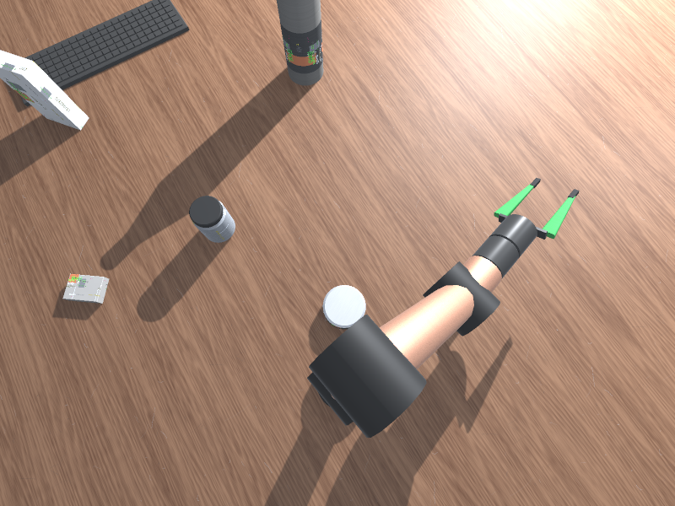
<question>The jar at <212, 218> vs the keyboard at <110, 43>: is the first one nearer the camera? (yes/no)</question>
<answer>Yes</answer>
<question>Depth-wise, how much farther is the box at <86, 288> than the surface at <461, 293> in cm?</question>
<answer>21.3 centimetres</answer>
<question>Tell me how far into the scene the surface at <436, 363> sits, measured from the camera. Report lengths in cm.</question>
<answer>76.5 centimetres</answer>
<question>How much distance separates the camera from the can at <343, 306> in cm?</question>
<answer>76.3 centimetres</answer>
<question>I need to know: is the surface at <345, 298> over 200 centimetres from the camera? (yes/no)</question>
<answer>No</answer>
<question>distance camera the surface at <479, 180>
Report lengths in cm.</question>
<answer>88.2 centimetres</answer>
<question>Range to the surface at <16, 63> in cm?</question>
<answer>75.5 centimetres</answer>
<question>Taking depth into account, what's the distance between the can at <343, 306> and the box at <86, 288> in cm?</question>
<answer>52.3 centimetres</answer>
